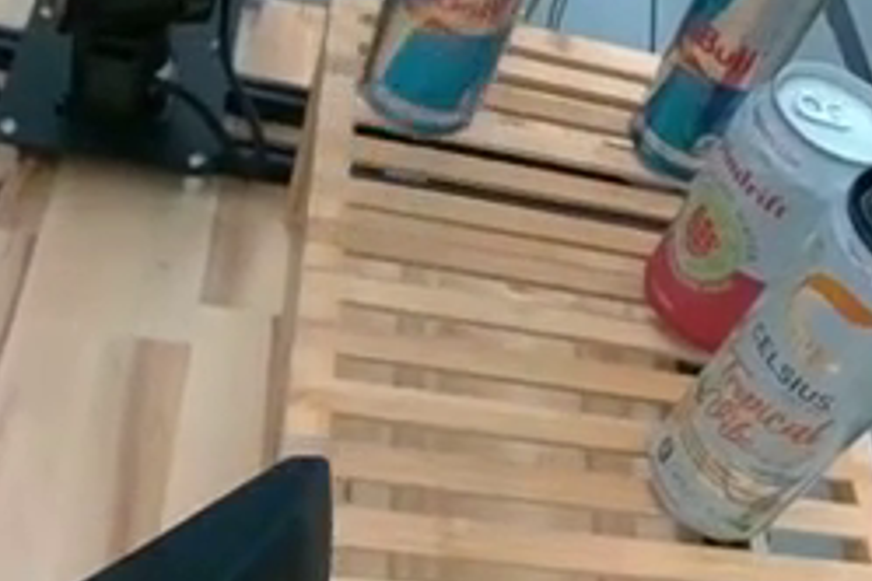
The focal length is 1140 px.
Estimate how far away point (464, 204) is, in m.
0.511
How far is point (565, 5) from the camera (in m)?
2.333
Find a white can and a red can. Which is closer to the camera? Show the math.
White can: pixel (856, 327), depth ≈ 34.1 cm
Red can: pixel (817, 131), depth ≈ 41.9 cm
Comparison: 34.1 < 41.9
Closer: white can
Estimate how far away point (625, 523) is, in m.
0.435
